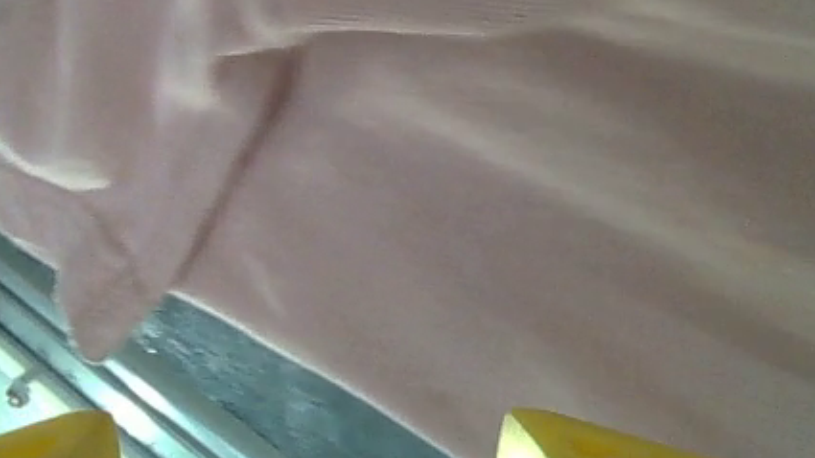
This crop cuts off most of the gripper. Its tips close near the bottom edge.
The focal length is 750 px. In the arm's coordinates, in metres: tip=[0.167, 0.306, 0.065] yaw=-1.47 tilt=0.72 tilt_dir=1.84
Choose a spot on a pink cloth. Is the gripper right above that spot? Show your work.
Pink cloth: pixel (461, 45)
Where the gripper would land: (500, 254)
Error right in the image ≈ -0.011 m
Error up in the image ≈ 0.034 m
Image right, in the arm's axes = (cos(yaw), sin(yaw)) = (cos(-1.47), sin(-1.47)) = (0.101, -0.995)
Image up, in the arm's axes = (-sin(yaw), cos(yaw)) = (0.995, 0.101)
Move = error right × image right + error up × image up = -0.011 × (0.101, -0.995) + 0.034 × (0.995, 0.101) = (0.033, 0.014) m
New position = tip + move = (0.167, 0.306) + (0.033, 0.014) = (0.200, 0.320) m
Length of the move = √(0.033² + 0.014²) = 0.036 m
Lined up (within 0.02 m)? 0.036 ≥ 0.02, so no
